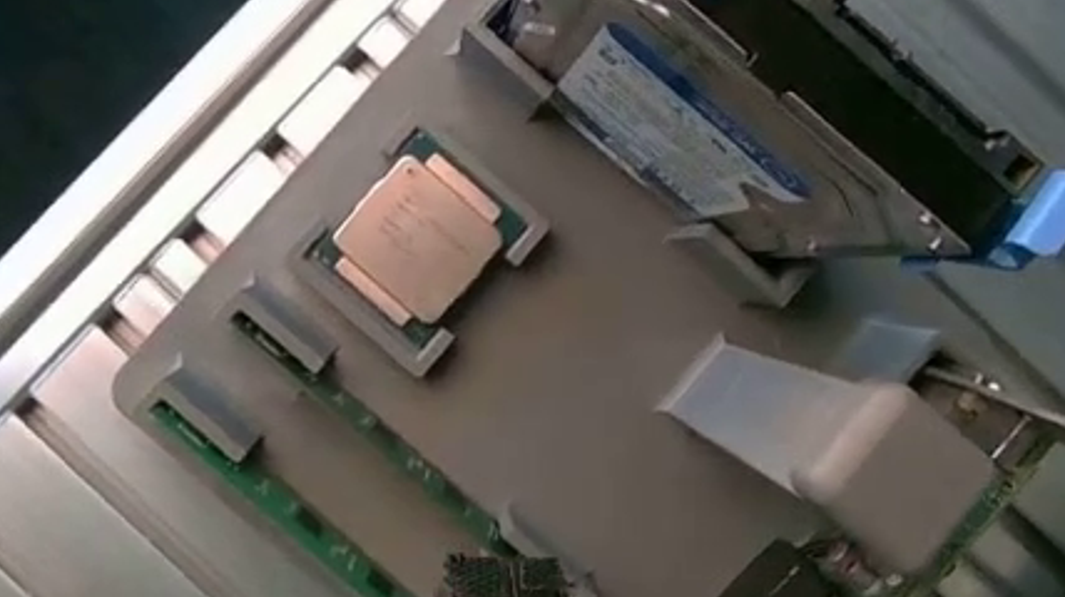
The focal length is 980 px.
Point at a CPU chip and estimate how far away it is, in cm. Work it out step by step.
Location: (416, 232)
Endpoints: (366, 296), (471, 183)
Apparent size = √((471 - 366)² + (296 - 183)²) = 154 px
Actual size ≈ 4.9 cm
Distance from the camera = focal length × actual size / apparent size = 980 × 4.9 / 154 = 31.2 cm
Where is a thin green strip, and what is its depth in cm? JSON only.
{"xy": [302, 531], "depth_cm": 29.7}
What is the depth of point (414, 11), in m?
0.334
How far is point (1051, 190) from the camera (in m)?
0.172
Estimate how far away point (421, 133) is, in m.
0.314
